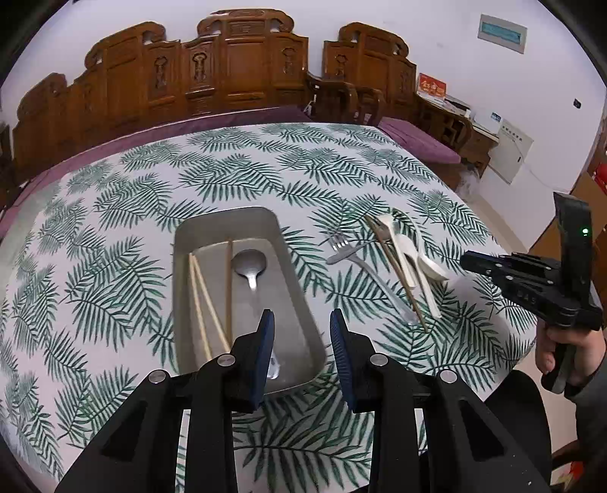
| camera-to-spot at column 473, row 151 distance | 46.5 inches |
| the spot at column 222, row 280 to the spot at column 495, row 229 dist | 76.5 inches |
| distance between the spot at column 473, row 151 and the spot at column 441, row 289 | 60.5 inches |
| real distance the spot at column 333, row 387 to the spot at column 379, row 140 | 27.2 inches |
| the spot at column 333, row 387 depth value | 8.1 inches |
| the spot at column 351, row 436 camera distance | 6.8 inches |
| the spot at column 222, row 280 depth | 10.5 inches |
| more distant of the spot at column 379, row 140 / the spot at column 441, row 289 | The spot at column 379, row 140 |
